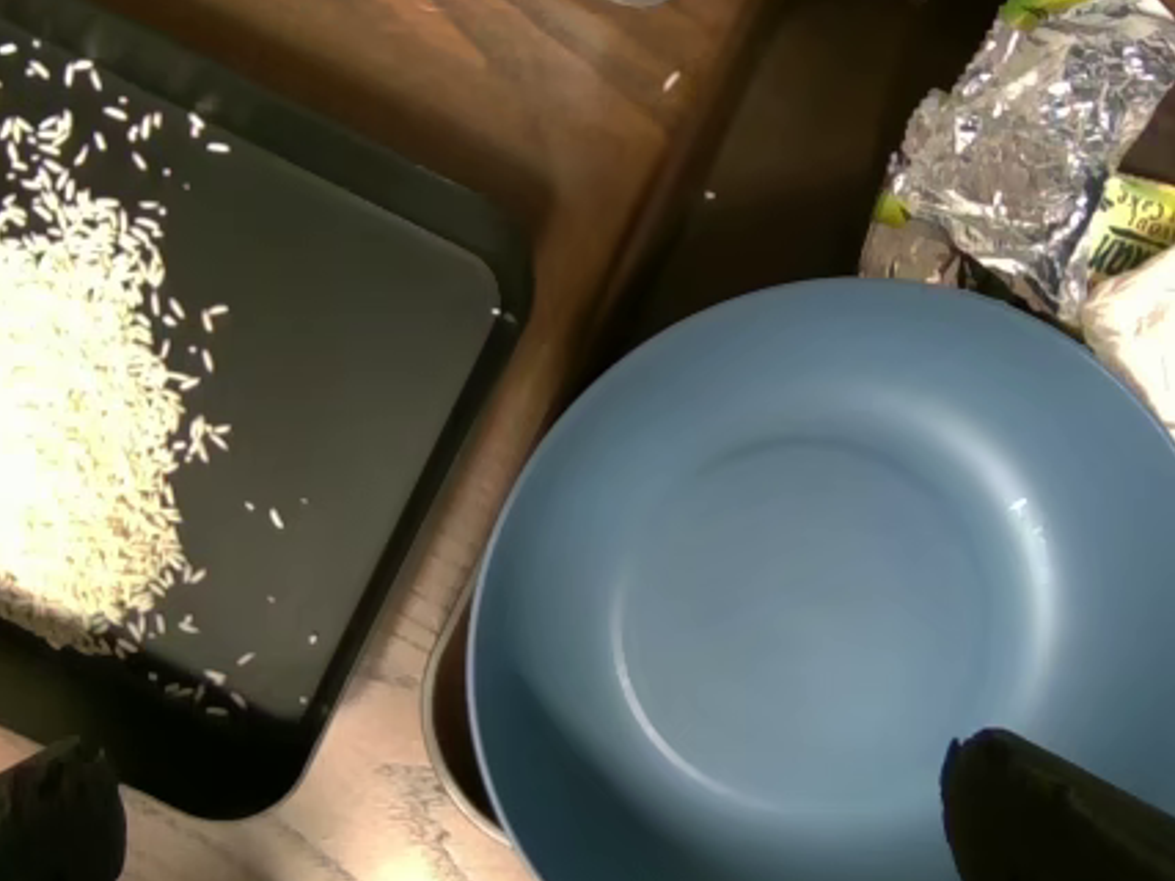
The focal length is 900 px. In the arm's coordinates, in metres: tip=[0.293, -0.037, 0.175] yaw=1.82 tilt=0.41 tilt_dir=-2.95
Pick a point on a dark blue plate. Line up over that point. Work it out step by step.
Dark blue plate: at (854, 552)
Going straight down, the gripper lands at: (510, 570)
Gap right in the image ≈ 0.107 m
Gap up in the image ≈ 0.000 m
Image right, in the arm's axes = (cos(yaw), sin(yaw)) = (cos(1.82), sin(1.82)) = (-0.247, 0.969)
Image up, in the arm's axes = (-sin(yaw), cos(yaw)) = (-0.969, -0.247)
Move = gap right × image right + gap up × image up = 0.107 × (-0.247, 0.969) + 0.000 × (-0.969, -0.247) = (-0.026, 0.104) m
New position = tip + move = (0.293, -0.037) + (-0.026, 0.104) = (0.267, 0.067) m
Distance to move = √((-0.026)² + 0.104²) = 0.107 m
Already lined up (within 0.02 m)? 0.107 ≥ 0.02, so no
